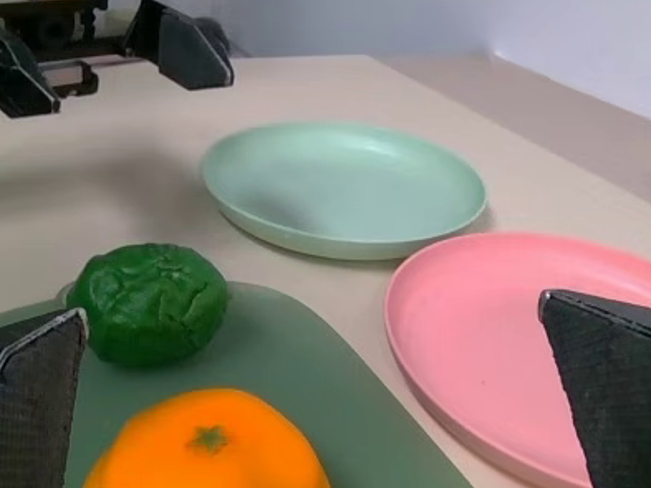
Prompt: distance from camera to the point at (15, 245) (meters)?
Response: The camera is 0.36 m from the point at (15, 245).

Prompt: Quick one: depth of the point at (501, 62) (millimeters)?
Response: I'd say 879 mm.

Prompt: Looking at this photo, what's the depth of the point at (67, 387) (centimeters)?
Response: Approximately 9 cm.

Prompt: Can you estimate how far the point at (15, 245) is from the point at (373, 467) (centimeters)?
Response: Somewhere around 24 cm.

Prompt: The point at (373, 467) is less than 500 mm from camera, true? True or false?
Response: True

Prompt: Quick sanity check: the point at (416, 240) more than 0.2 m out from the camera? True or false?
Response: True

